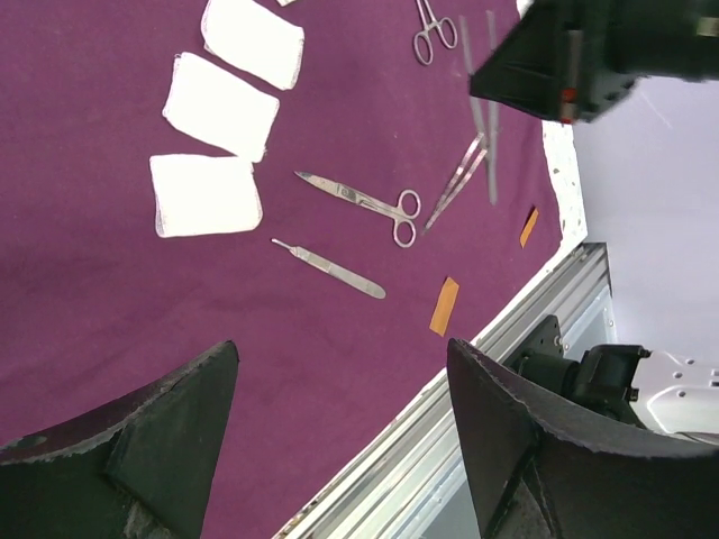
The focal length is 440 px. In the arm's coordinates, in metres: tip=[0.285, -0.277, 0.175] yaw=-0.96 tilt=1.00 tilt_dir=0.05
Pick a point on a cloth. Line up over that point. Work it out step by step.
Cloth: at (108, 303)
Where the gripper would land: (183, 302)
Error right in the picture: about -0.041 m
Error up in the picture: about 0.002 m
Picture right, in the arm's axes = (cos(yaw), sin(yaw)) = (cos(-0.96), sin(-0.96)) = (0.574, -0.819)
Picture up, in the arm's axes = (-sin(yaw), cos(yaw)) = (0.819, 0.574)
Move = error right * picture right + error up * picture up = -0.041 * (0.574, -0.819) + 0.002 * (0.819, 0.574) = (-0.022, 0.035) m
New position = tip + move = (0.285, -0.277) + (-0.022, 0.035) = (0.263, -0.242) m
Length of the move = sqrt((-0.022)^2 + 0.035^2) = 0.041 m
Lined up to begin with (within 0.02 m)? 0.041 >= 0.02, so no
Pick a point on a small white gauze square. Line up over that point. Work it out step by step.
Small white gauze square: at (206, 195)
Where the gripper would land: (183, 302)
Error right in the picture: about 0.015 m
Error up in the picture: about 0.067 m
Picture right, in the arm's axes = (cos(yaw), sin(yaw)) = (cos(-0.96), sin(-0.96)) = (0.574, -0.819)
Picture up, in the arm's axes = (-sin(yaw), cos(yaw)) = (0.819, 0.574)
Move = error right * picture right + error up * picture up = 0.015 * (0.574, -0.819) + 0.067 * (0.819, 0.574) = (0.063, 0.026) m
New position = tip + move = (0.285, -0.277) + (0.063, 0.026) = (0.348, -0.251) m
Length of the move = sqrt(0.063^2 + 0.026^2) = 0.068 m
Lined up to begin with (within 0.02 m)? 0.068 >= 0.02, so no
